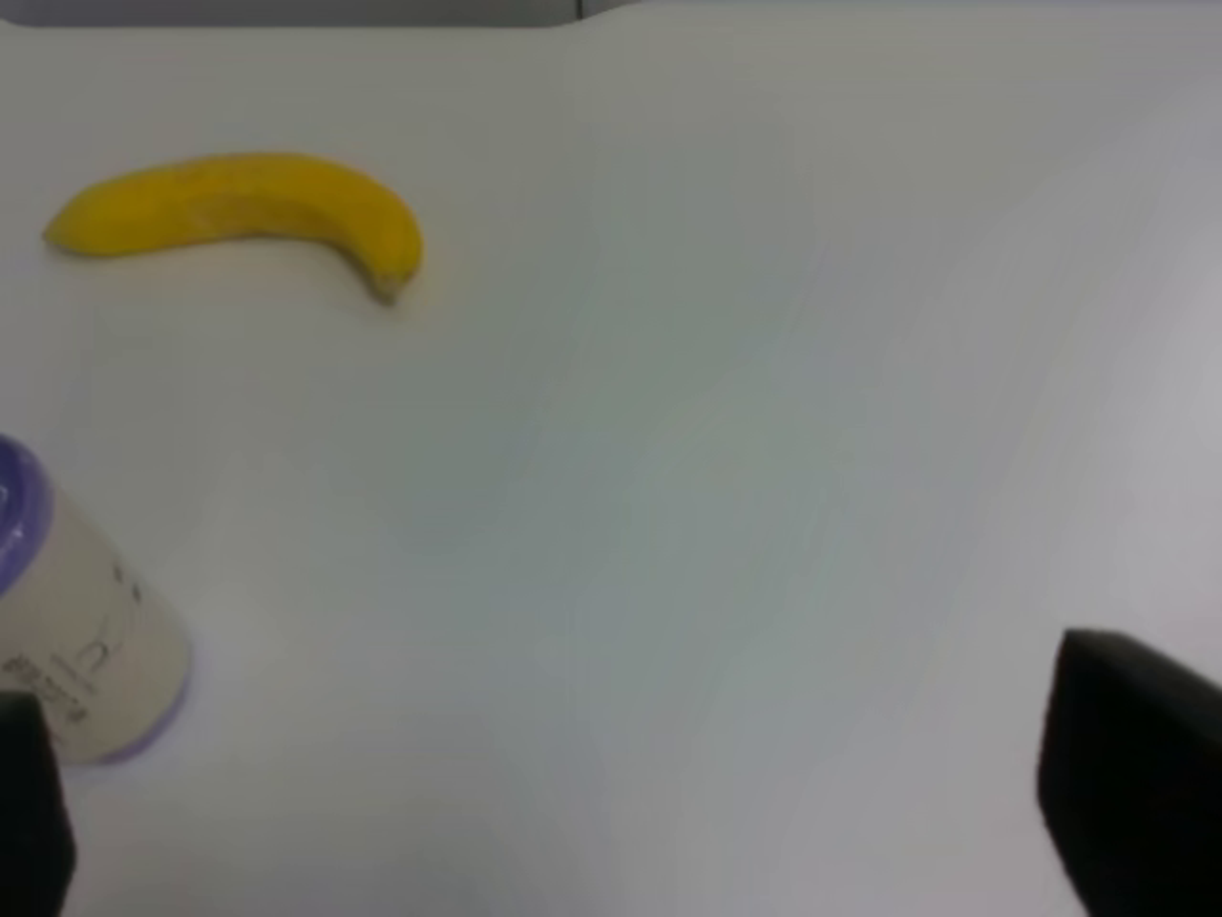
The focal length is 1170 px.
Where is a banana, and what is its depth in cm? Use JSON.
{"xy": [210, 199], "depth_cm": 51.9}
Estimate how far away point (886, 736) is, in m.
0.382
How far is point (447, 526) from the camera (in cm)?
43.7
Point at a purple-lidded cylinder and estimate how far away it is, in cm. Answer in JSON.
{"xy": [96, 644], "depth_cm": 34.7}
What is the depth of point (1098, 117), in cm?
54.4
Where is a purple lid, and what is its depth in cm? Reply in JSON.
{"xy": [27, 495], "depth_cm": 31.9}
